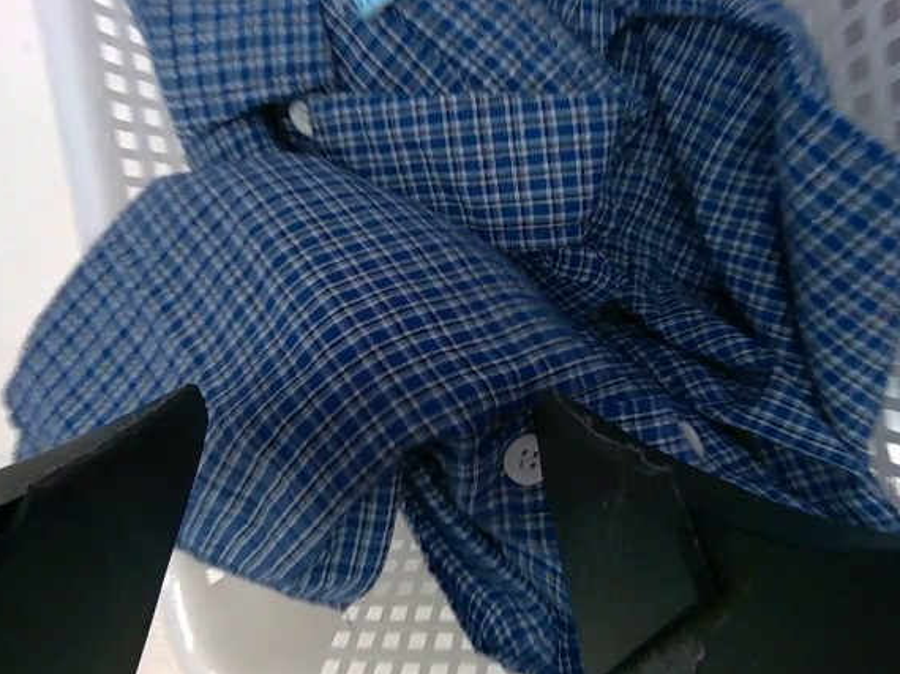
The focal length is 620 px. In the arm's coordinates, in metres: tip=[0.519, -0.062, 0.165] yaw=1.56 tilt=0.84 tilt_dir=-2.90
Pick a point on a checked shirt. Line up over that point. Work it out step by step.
Checked shirt: pixel (363, 310)
Spot straight below the gripper: (369, 403)
Error right in the image ≈ -0.003 m
Error up in the image ≈ 0.022 m
Image right, in the arm's axes = (cos(yaw), sin(yaw)) = (cos(1.56), sin(1.56)) = (0.011, 1.000)
Image up, in the arm's axes = (-sin(yaw), cos(yaw)) = (-1.000, 0.011)
Move = error right × image right + error up × image up = -0.003 × (0.011, 1.000) + 0.022 × (-1.000, 0.011) = (-0.022, -0.003) m
Target = tip + move = (0.519, -0.062) + (-0.022, -0.003) = (0.497, -0.065) m
Length of the move = √((-0.022)² + (-0.003)²) = 0.022 m
Already lined up (within 0.02 m)? 0.022 ≥ 0.02, so no
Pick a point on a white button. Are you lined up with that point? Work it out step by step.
White button: pixel (521, 460)
Spot straight below the gripper: (369, 403)
Error right in the image ≈ 0.035 m
Error up in the image ≈ -0.015 m
Image right, in the arm's axes = (cos(yaw), sin(yaw)) = (cos(1.56), sin(1.56)) = (0.011, 1.000)
Image up, in the arm's axes = (-sin(yaw), cos(yaw)) = (-1.000, 0.011)
Move = error right × image right + error up × image up = 0.035 × (0.011, 1.000) + (-0.015) × (-1.000, 0.011) = (0.015, 0.035) m
Target = tip + move = (0.519, -0.062) + (0.015, 0.035) = (0.534, -0.027) m
Length of the move = √(0.015² + 0.035²) = 0.038 m
Lined up (within 0.02 m)? 0.038 ≥ 0.02, so no
